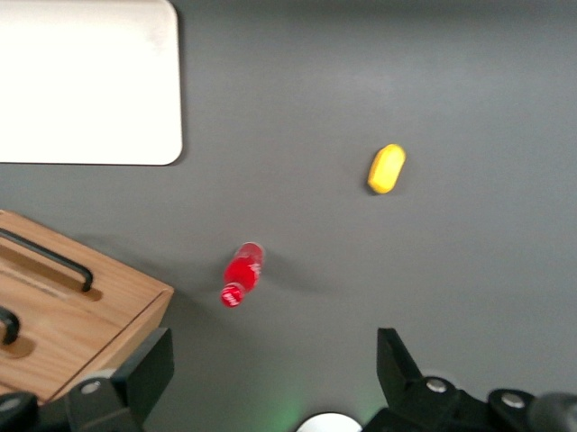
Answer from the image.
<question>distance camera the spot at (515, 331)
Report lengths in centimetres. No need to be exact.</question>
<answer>about 67 cm</answer>
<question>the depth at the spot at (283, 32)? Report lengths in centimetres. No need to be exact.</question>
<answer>about 57 cm</answer>
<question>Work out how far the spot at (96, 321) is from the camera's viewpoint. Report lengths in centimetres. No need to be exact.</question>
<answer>about 47 cm</answer>
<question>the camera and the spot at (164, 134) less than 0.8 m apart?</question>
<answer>yep</answer>
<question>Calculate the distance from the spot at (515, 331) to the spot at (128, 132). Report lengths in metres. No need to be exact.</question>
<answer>about 0.81 m</answer>
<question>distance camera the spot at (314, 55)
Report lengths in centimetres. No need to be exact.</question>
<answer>about 57 cm</answer>
